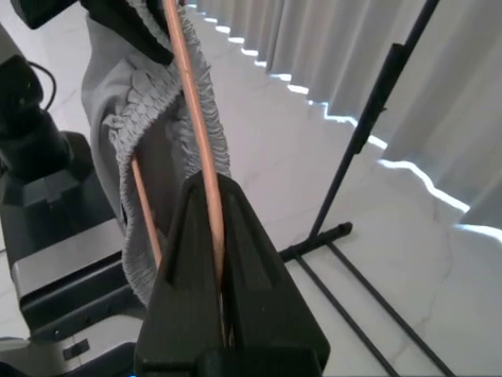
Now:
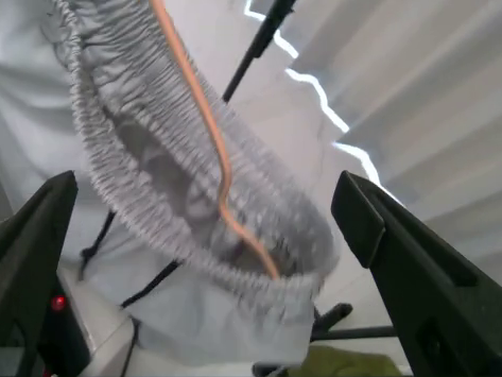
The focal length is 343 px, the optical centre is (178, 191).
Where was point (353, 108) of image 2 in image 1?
[468, 186]
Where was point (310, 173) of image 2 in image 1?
[437, 260]
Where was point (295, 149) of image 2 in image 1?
[412, 236]
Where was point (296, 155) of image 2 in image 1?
[415, 243]
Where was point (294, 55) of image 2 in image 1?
[383, 146]
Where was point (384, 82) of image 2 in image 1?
[497, 154]
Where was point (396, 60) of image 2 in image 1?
out of view
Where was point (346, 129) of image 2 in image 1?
[466, 208]
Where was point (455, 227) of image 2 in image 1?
out of view
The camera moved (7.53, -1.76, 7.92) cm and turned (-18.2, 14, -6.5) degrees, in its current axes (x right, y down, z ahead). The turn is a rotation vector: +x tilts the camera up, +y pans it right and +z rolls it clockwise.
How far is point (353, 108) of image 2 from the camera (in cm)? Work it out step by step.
Match in image 1: (468, 186)
Lens distortion: too large to triangulate
Estimated depth ≈ 136.4 cm
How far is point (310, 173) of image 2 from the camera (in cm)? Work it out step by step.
Match in image 1: (437, 260)
Lens distortion: too large to triangulate
Estimated depth ≈ 132.5 cm
